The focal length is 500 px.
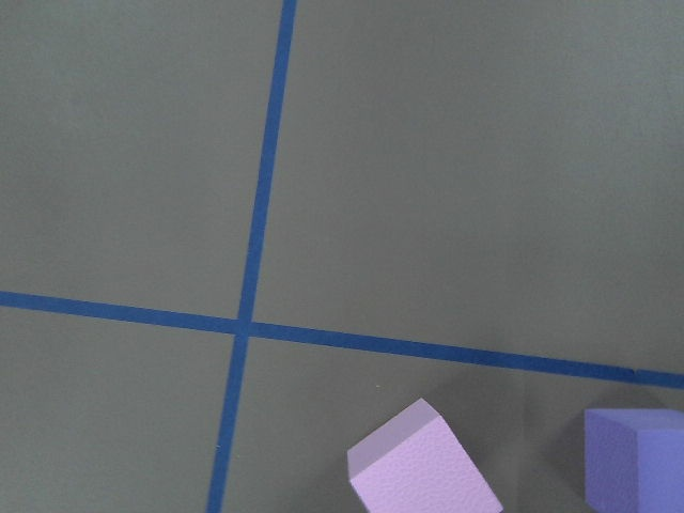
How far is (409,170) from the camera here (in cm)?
34.5

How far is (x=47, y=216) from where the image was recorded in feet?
1.11

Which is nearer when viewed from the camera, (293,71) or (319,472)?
(319,472)

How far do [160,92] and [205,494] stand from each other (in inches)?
10.81

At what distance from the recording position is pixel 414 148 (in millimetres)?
346

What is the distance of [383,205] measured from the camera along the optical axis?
342mm

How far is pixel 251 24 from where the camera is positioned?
352 millimetres

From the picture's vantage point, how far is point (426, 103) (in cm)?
34.8

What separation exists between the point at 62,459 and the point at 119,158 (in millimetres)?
205

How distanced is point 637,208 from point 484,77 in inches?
5.52

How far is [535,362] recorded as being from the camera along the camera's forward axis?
0.34 m

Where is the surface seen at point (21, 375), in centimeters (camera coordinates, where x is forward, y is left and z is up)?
(33.1, 21.5, -7.8)

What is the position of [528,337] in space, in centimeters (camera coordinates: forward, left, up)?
(33.6, -12.6, -5.3)

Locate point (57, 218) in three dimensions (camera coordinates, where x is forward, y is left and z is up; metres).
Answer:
(0.339, 0.195, 0.027)

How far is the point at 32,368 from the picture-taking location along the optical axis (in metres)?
0.33

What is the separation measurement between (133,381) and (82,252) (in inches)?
3.68

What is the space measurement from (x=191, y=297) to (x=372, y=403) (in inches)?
5.55

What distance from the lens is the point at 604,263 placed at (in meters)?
0.34

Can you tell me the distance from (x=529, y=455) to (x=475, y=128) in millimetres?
225
